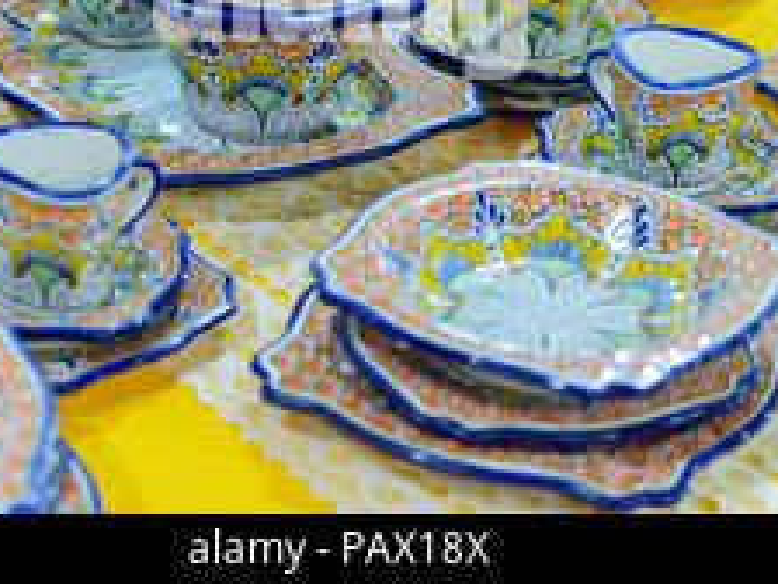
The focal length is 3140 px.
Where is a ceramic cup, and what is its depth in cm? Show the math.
Location: (60, 210)
Edges: (50, 311), (67, 123)
Span in pixels = √((67 - 50)² + (311 - 123)²) = 189 px
Real span ≈ 9.9 cm
Distance = focal length × real span / span in pixels = 3140 × 9.9 / 189 = 164.5 cm
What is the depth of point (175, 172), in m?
1.83
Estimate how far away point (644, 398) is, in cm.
159.9
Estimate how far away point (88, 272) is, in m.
1.66
